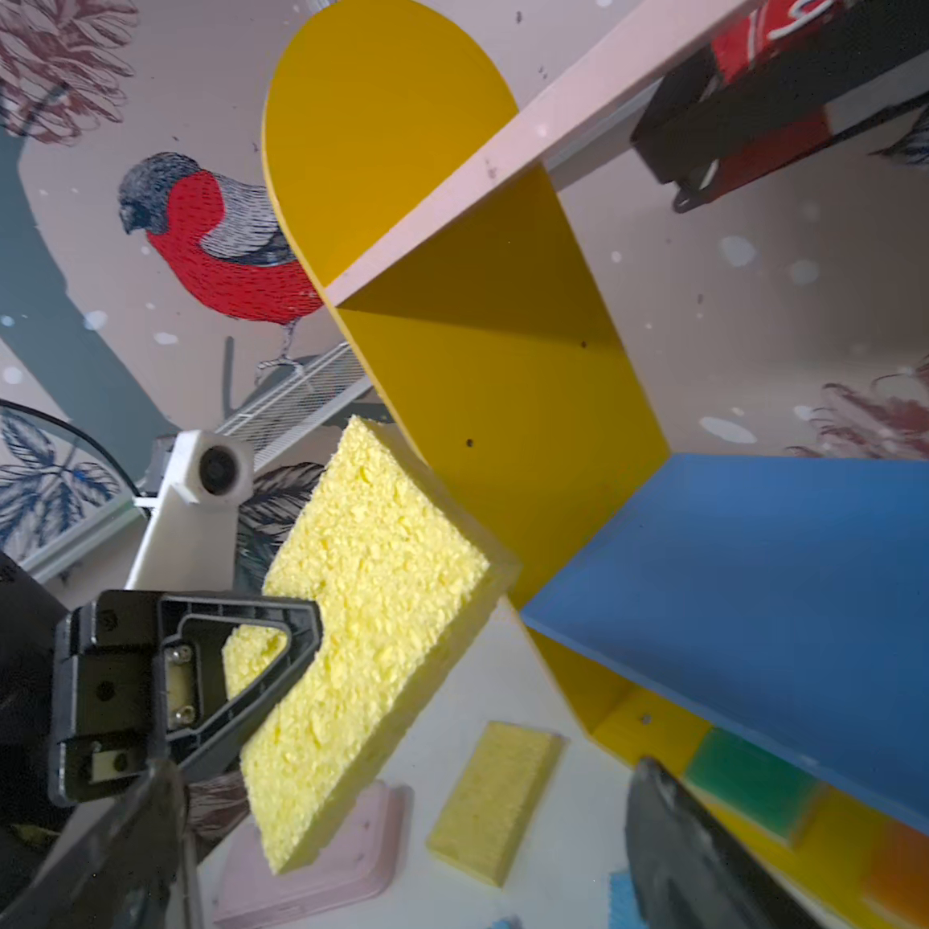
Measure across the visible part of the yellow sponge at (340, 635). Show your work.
True span ≈ 12.0 cm
Opposite edges: (244, 779), (441, 486)
Span in pixels = √((441 − 244)² + (779 − 486)²) = 353 px
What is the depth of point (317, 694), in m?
0.172
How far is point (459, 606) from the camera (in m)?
0.142
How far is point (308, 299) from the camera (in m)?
0.732
